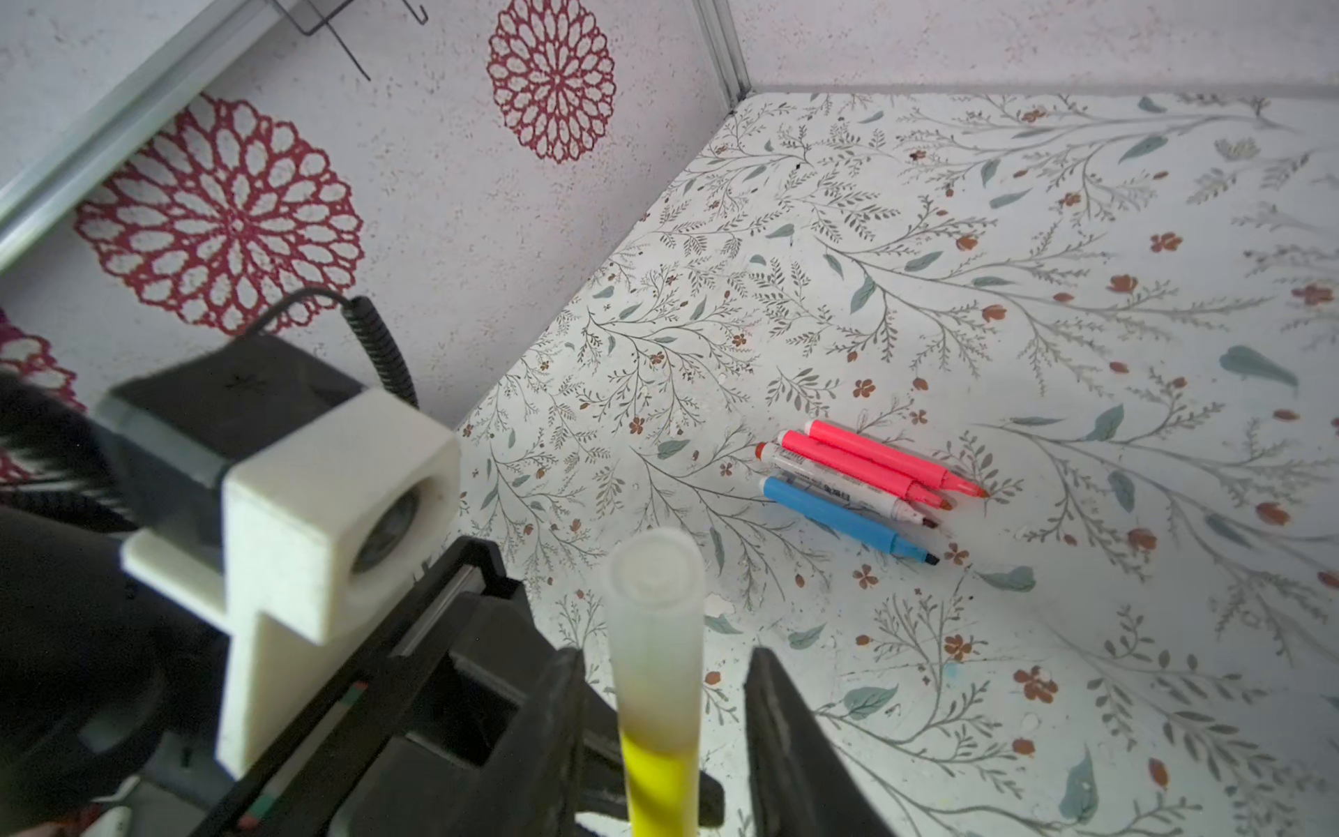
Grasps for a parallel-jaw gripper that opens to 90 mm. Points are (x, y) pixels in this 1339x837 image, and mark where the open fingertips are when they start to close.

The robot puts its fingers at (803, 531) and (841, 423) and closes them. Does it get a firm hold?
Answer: Yes

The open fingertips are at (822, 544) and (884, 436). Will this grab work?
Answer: Yes

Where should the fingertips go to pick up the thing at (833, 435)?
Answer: [[824, 545], [879, 433]]

